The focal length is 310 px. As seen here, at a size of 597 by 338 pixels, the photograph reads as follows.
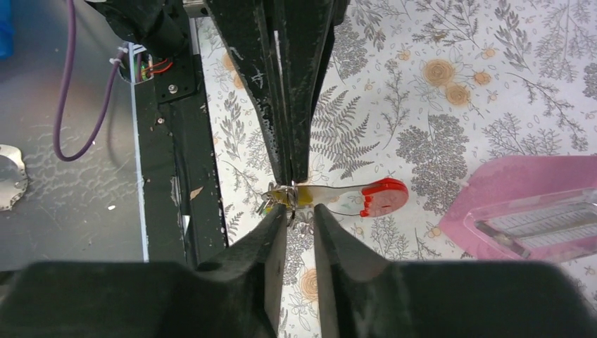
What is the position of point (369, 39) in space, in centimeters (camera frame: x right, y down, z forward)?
(10.0, -19.5, 44.3)

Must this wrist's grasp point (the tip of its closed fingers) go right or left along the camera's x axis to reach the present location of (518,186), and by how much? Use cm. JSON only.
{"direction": "right", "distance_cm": 18.4}

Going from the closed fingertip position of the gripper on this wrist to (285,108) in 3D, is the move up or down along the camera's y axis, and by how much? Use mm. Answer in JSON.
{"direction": "up", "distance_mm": 43}

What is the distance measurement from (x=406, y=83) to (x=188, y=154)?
334mm

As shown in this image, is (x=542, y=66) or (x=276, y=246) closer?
(x=276, y=246)

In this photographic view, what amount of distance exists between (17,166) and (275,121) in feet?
2.059

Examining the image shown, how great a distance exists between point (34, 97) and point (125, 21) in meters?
0.306

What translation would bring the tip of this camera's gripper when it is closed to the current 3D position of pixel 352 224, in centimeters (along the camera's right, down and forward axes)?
(6.7, 4.9, 24.6)

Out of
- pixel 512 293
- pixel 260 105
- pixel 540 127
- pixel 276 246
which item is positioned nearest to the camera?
pixel 512 293

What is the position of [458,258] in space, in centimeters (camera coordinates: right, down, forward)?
(18.9, 10.3, 36.3)

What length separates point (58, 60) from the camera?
556mm

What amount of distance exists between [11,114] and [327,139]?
0.583 metres

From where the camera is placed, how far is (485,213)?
290 mm

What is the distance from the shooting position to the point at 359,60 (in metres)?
0.440

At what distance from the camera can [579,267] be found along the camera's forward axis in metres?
0.337

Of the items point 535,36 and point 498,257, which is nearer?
point 498,257

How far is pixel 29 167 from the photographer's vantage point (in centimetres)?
51.9

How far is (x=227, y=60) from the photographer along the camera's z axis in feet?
1.585

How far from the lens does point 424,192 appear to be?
0.386 meters

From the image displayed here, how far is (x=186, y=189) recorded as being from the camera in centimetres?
45.0

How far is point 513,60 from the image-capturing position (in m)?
0.397

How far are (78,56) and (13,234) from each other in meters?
0.324

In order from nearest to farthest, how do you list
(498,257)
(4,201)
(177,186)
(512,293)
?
(512,293) → (498,257) → (177,186) → (4,201)

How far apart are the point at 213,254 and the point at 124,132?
10.05 inches

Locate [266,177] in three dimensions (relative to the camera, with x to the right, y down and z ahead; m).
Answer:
(-0.049, 0.008, 0.431)

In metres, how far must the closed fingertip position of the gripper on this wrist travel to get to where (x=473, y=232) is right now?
0.244

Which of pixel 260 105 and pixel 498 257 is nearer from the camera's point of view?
pixel 260 105
